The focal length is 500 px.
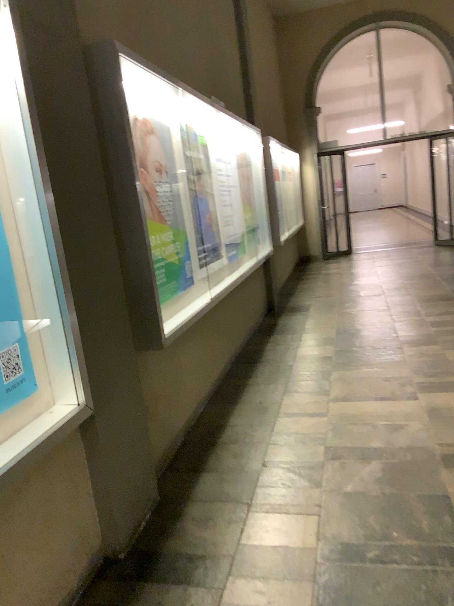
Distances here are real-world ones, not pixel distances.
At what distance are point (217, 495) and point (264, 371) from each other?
5.85ft

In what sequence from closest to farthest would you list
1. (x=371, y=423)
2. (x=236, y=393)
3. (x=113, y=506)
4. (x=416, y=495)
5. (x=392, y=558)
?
(x=392, y=558) < (x=113, y=506) < (x=416, y=495) < (x=371, y=423) < (x=236, y=393)

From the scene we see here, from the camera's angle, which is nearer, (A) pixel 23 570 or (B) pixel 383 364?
(A) pixel 23 570

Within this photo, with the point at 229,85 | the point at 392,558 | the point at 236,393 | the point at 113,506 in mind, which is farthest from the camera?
the point at 229,85

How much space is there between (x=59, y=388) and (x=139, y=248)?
908 millimetres

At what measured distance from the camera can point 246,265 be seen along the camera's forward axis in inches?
183

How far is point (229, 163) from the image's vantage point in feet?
14.8

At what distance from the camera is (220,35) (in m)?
4.73

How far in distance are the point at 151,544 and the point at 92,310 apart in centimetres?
107

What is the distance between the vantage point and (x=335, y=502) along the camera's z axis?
235cm

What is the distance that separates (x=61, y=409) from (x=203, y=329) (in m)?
1.87

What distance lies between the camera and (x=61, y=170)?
1.92 m

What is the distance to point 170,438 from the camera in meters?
2.99

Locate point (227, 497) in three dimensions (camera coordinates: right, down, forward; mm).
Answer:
(5, 997, 2494)

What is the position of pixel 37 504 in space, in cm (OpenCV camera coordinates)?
(-65, 72, 174)

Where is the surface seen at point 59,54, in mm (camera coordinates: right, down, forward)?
(-642, -930, 1931)

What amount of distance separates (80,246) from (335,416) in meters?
1.99

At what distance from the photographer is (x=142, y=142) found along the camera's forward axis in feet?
9.49

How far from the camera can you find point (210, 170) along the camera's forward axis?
3.98 metres

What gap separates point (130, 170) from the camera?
7.85ft

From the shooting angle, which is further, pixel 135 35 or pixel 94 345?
pixel 135 35

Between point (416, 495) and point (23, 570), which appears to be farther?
point (416, 495)

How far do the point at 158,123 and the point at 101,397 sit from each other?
174cm
